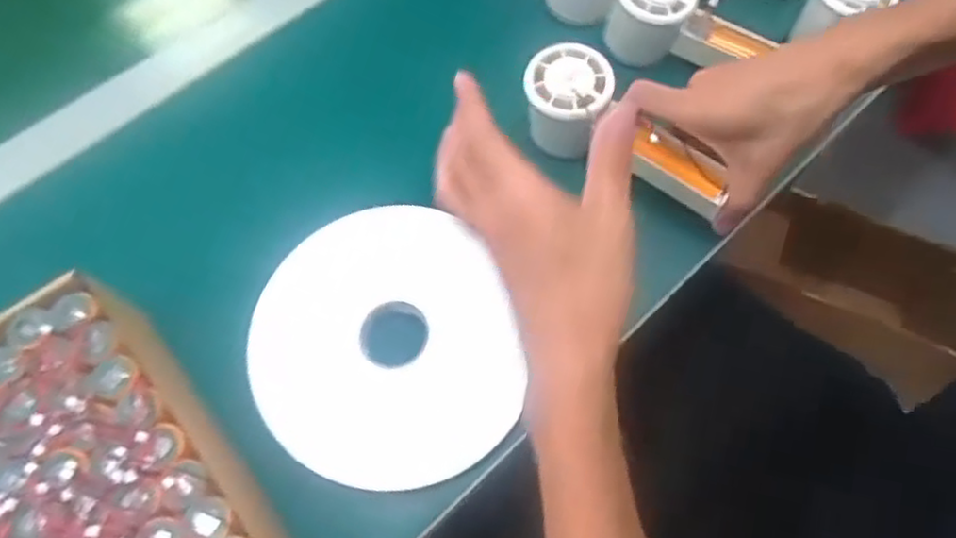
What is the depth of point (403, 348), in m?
0.399
